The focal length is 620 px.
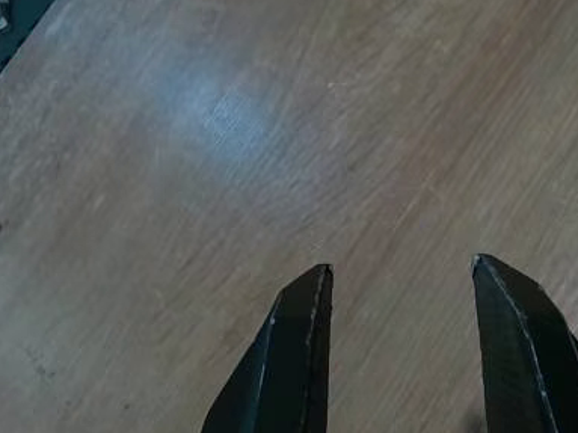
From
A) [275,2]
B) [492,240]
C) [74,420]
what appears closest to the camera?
[492,240]

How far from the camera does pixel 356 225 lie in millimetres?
216

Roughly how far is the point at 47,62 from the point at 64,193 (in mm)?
127

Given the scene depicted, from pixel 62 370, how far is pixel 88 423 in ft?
0.108

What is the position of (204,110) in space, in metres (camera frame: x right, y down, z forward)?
(-0.040, -0.050, 0.298)

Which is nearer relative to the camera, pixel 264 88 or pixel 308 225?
pixel 308 225

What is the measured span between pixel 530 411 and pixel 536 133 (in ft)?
0.442

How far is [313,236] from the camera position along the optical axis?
22.6 centimetres

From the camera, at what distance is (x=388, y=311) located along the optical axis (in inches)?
7.63

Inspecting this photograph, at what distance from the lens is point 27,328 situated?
303mm

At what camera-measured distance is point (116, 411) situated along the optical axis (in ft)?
0.805

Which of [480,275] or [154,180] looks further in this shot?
[154,180]

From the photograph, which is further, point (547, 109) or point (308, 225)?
point (308, 225)

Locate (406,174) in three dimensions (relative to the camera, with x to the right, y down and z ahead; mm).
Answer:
(41, -15, 213)

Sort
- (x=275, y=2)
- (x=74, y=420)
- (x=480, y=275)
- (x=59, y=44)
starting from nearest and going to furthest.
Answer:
(x=480, y=275), (x=74, y=420), (x=275, y=2), (x=59, y=44)

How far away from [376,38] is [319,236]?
8.8 cm

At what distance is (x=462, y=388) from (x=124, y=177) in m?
0.205

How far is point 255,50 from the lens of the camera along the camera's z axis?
0.970ft

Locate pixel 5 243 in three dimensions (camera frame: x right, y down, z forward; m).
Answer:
(-0.153, 0.014, 0.351)

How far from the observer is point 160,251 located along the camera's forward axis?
27.2 cm

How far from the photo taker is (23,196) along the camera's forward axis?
0.360 meters

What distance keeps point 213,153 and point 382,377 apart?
0.137 metres

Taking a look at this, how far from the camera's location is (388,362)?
18.6 centimetres
